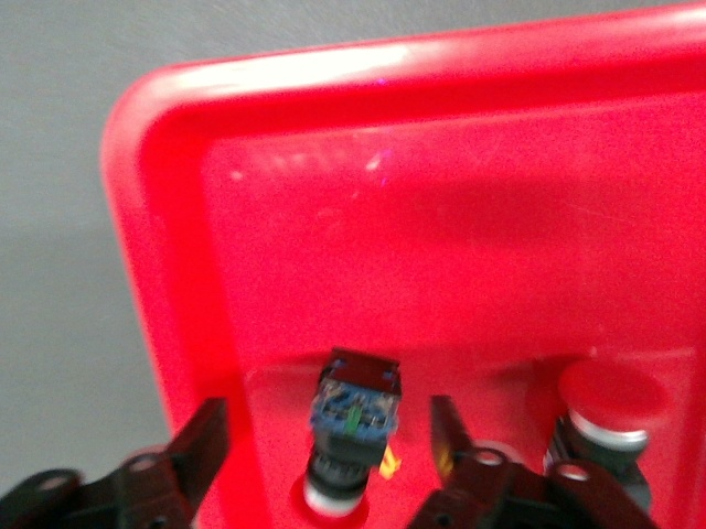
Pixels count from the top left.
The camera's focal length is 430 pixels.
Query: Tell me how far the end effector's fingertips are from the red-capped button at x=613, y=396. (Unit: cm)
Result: 11.4 cm
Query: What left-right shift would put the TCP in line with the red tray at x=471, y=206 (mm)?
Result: 58 mm to the right
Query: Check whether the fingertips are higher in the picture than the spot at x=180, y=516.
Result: yes
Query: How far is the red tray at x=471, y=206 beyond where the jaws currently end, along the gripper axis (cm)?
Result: 2.0 cm
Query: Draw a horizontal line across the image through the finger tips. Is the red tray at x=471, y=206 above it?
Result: yes
